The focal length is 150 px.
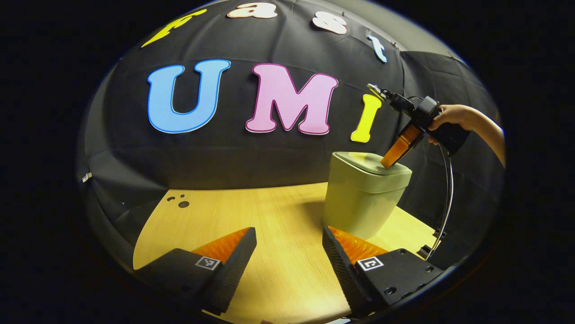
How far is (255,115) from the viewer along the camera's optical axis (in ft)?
1.49

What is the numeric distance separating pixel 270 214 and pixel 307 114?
443mm

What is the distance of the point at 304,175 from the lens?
2.162 ft

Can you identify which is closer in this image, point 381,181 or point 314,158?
point 381,181

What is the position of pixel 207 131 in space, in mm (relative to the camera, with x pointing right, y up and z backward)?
(-278, 131, -431)

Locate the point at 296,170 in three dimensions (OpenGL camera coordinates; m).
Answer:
(0.039, -0.031, -0.637)

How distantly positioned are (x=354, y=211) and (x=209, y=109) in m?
0.54

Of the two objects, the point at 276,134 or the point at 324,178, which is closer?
the point at 276,134

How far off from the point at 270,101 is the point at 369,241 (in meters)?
0.64

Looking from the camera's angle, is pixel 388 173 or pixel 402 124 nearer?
pixel 388 173

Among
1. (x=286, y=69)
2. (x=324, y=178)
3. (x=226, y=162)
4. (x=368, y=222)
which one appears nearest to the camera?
(x=368, y=222)

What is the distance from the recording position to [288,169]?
2.039 ft

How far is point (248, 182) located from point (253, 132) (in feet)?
0.85

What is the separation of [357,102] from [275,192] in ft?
1.99

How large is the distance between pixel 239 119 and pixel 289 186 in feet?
1.46

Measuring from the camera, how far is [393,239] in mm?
342

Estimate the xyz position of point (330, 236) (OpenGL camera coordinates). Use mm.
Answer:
(40, -76, -116)

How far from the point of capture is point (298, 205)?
57.3 cm

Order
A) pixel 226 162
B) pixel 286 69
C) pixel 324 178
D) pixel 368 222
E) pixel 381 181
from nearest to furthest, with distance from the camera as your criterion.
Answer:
pixel 381 181
pixel 368 222
pixel 286 69
pixel 226 162
pixel 324 178

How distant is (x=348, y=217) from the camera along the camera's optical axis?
1.070 ft

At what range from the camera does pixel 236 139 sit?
0.48m

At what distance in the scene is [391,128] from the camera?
27.10 inches

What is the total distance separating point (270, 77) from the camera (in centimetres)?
40.0
